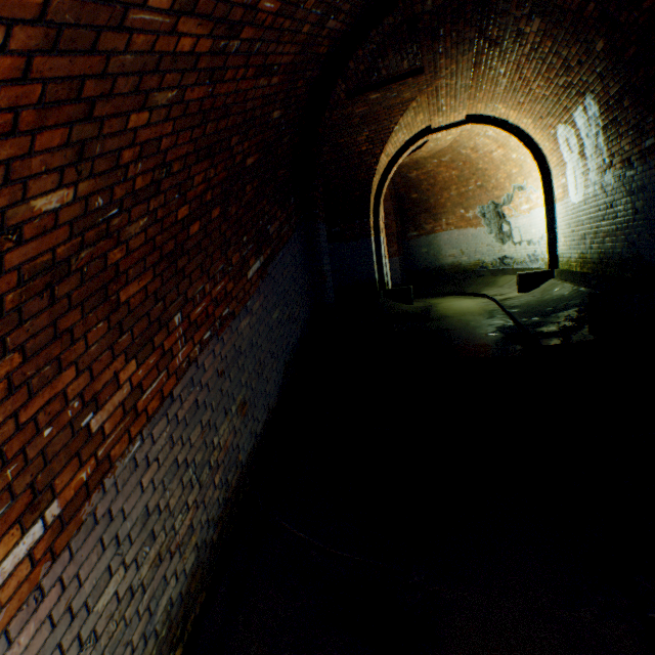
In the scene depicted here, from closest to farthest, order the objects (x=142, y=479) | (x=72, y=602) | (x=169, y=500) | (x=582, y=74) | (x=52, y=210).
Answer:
(x=52, y=210) → (x=72, y=602) → (x=142, y=479) → (x=169, y=500) → (x=582, y=74)

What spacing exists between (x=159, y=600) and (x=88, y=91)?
2.99m

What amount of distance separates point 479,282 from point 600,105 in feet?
23.2

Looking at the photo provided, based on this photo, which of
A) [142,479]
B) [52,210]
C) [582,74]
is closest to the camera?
[52,210]

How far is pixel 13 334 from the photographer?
147cm

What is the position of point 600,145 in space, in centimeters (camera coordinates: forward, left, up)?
(541, -450, 300)

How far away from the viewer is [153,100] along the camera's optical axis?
1712 millimetres

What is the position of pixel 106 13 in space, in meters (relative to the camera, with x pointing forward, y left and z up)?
(1.19, 0.80, 1.14)

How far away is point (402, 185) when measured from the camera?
500 inches

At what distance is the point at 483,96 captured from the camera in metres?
7.25

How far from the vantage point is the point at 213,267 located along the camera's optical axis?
294 cm

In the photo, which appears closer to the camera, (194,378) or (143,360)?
(143,360)

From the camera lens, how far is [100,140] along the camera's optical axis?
1.54m

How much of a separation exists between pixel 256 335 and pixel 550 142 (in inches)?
314

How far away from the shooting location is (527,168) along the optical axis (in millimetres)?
9000

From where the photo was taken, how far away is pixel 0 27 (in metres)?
0.94

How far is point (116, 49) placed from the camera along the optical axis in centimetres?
133

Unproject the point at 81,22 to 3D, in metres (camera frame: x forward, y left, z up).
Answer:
(1.13, 0.85, 1.05)

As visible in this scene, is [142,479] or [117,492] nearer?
[117,492]

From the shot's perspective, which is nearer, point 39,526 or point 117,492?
point 39,526

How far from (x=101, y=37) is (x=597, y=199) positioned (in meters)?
7.34

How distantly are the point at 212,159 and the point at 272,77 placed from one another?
3.51ft

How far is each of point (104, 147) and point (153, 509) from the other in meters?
2.23
